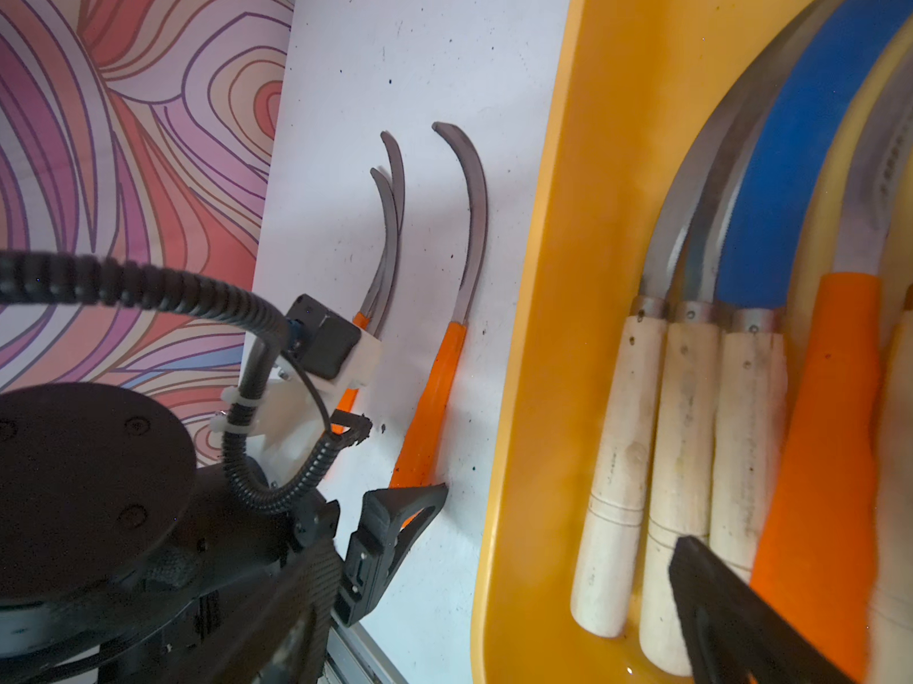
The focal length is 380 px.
1. Gripper-frame vertical error to the shallow yellow plastic tray at (x=653, y=60)? Reply in plain English.
That's 11.9 cm up, gripper frame.
2. how far forward along the gripper's axis is the shallow yellow plastic tray at (x=653, y=60) relative to the finger tips
Reply in plain English.
The shallow yellow plastic tray at (x=653, y=60) is 15.7 cm ahead.
3. what's the forward distance to the blue blade at (x=831, y=69) from the fingertips along the gripper's pointing direction
Reply in plain English.
Looks like 11.2 cm.
4. What left-right and up-down translation of the end effector aligns it with the blue blade at (x=831, y=69), leaving depth alone? Reply in plain English.
Correction is 12.2 cm to the right and 11.0 cm up.
5. Is the shallow yellow plastic tray at (x=653, y=60) on the left or right of the gripper as seen in the photo? Reply in plain English.
Going by the photo, right.
